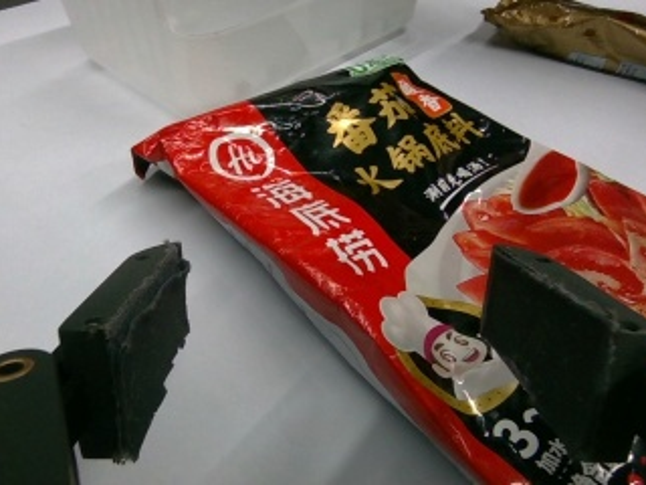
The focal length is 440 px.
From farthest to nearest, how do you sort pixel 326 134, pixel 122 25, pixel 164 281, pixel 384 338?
pixel 122 25, pixel 326 134, pixel 384 338, pixel 164 281

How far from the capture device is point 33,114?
232 mm

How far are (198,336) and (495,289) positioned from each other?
0.099 metres

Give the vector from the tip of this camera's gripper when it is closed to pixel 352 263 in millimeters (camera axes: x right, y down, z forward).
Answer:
(6, -1, 26)

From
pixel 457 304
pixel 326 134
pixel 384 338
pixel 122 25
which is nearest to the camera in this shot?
pixel 384 338

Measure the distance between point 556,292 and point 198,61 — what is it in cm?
18.3

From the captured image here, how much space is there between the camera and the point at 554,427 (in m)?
0.078

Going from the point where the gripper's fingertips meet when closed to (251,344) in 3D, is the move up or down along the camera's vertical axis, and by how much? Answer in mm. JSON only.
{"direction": "down", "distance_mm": 27}

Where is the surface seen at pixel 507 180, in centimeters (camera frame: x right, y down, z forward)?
(7.7, -2.6, 18.8)

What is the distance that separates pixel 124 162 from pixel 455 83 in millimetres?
211

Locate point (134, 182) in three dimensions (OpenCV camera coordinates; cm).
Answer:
(-8.9, -2.8, 20.0)

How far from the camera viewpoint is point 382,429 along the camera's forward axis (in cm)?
13.3

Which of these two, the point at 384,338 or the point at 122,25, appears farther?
the point at 122,25

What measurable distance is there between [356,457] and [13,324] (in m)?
0.123

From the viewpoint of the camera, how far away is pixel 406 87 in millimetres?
219

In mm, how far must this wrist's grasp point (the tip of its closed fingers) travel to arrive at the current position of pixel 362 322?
18

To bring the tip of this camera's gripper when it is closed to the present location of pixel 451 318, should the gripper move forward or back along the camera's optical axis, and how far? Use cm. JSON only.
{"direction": "forward", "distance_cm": 2.0}

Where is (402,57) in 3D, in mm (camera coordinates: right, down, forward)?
(56, -131, 314)

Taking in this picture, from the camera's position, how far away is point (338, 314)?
0.128 m

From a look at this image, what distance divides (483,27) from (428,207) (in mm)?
263

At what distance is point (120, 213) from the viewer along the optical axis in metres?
0.186

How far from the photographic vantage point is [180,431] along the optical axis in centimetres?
12.7

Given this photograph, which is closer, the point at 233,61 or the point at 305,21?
the point at 233,61

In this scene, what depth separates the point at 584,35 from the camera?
0.995 feet

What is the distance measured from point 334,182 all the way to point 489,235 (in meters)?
0.062

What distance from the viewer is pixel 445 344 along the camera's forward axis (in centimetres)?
12.5

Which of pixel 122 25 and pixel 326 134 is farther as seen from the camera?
pixel 122 25
